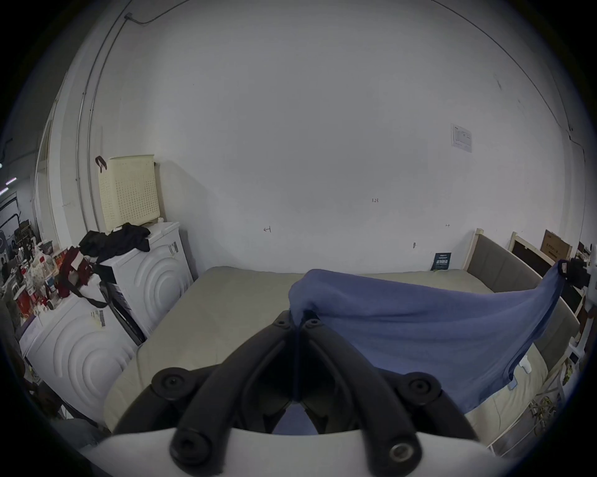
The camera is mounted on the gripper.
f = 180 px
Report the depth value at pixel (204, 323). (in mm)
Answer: ~654 millimeters
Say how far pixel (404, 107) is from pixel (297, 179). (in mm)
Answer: ~782 millimeters
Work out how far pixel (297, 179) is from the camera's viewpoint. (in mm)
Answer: ~931 millimeters
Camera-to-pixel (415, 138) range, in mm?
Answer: ~771 millimeters
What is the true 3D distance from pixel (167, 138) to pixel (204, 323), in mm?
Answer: ~1190 millimeters
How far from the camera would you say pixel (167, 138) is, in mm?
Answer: ~853 millimeters
